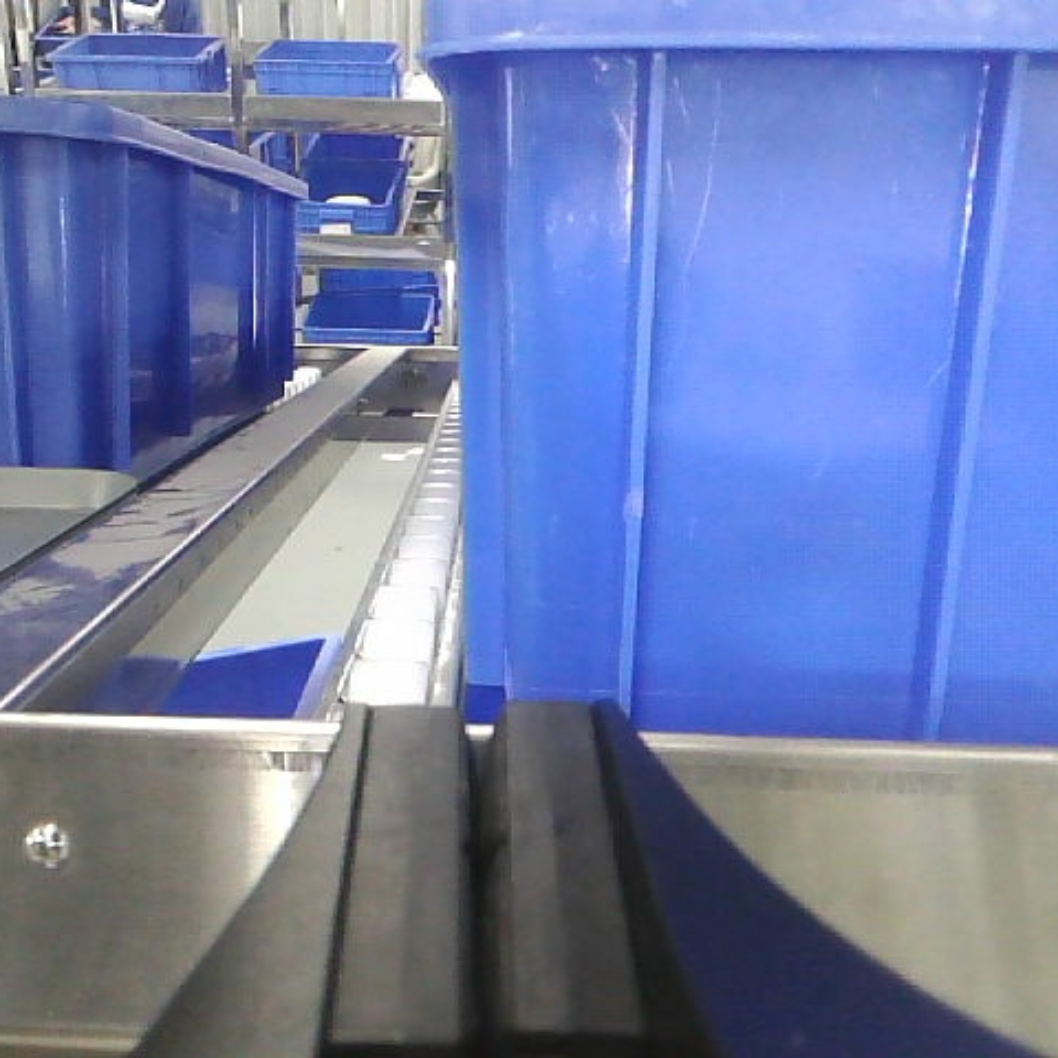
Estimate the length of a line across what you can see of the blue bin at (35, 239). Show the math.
Real span ≈ 14.7 cm
Edges: (27, 464), (41, 100)
Span in the image = √((41 − 27)² + (464 − 100)²) = 364 px
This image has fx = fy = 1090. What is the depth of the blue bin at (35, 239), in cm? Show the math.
Depth = focal length × real span ÷ span in the image = 1090 × 14.7 ÷ 364 = 44.0 cm
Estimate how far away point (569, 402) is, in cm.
22.9
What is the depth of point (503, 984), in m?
0.073
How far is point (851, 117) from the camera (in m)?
0.208
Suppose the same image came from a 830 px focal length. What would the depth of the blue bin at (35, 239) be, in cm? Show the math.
Depth = focal length × real span ÷ span in the image = 830 × 14.7 ÷ 364 = 33.5 cm
